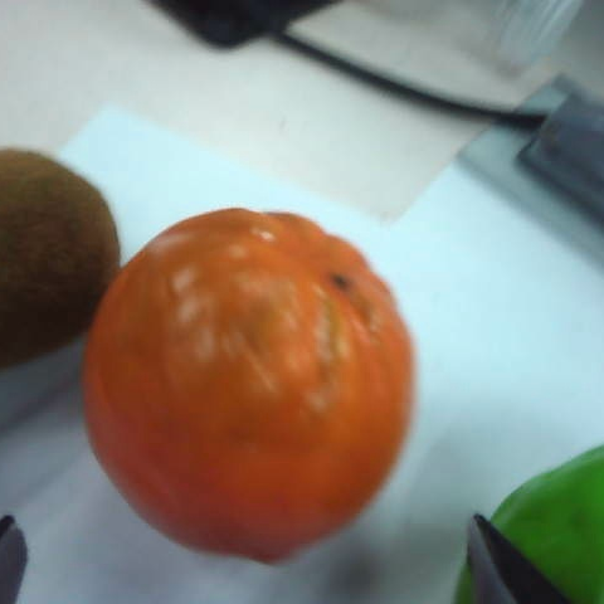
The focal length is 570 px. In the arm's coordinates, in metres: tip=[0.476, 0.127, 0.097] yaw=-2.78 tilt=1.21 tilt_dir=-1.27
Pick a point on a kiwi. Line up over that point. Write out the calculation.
Kiwi: pixel (3, 251)
Going straight down, the gripper lands at: (237, 538)
Offset right in the picture ≈ -0.060 m
Offset up in the picture ≈ 0.060 m
Picture right, in the arm's axes = (cos(yaw), sin(yaw)) = (cos(-2.78), sin(-2.78)) = (-0.935, -0.354)
Picture up, in the arm's axes = (-sin(yaw), cos(yaw)) = (0.354, -0.935)
Move = offset right * picture right + offset up * picture up = -0.060 * (-0.935, -0.354) + 0.060 * (0.354, -0.935) = (0.077, -0.035) m
New position = tip + move = (0.476, 0.127) + (0.077, -0.035) = (0.553, 0.092) m
Distance to move = sqrt(0.077^2 + (-0.035)^2) = 0.085 m
Lined up to begin with (within 0.02 m)? 0.085 >= 0.02, so no
